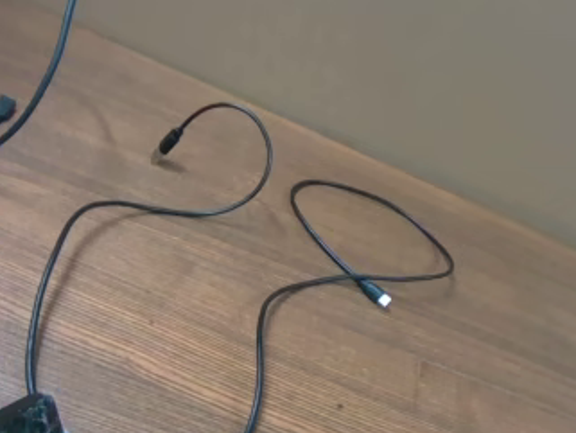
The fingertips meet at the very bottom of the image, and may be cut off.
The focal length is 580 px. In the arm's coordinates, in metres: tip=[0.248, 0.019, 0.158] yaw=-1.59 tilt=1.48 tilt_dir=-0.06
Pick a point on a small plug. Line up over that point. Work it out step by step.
Small plug: at (370, 288)
Spot straight below the gripper: below the image
Gap right in the image ≈ 0.087 m
Gap up in the image ≈ 0.279 m
Image right, in the arm's axes = (cos(yaw), sin(yaw)) = (cos(-1.59), sin(-1.59)) = (-0.019, -1.000)
Image up, in the arm's axes = (-sin(yaw), cos(yaw)) = (1.000, -0.019)
Move = gap right · image right + gap up · image up = 0.087 · (-0.019, -1.000) + 0.279 · (1.000, -0.019) = (0.277, -0.092) m
Goal = tip + move = (0.248, 0.019) + (0.277, -0.092) = (0.525, -0.073) m
Distance to move = √(0.277² + (-0.092)²) = 0.292 m
Lined up before the move (within 0.02 m)? 0.292 ≥ 0.02, so no
